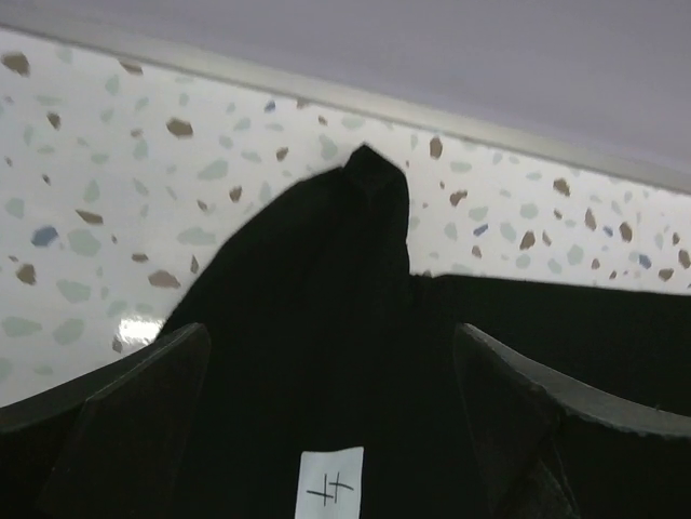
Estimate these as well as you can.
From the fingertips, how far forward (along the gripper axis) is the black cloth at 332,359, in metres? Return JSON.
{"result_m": 0.069}
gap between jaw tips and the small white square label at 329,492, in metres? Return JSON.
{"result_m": 0.190}
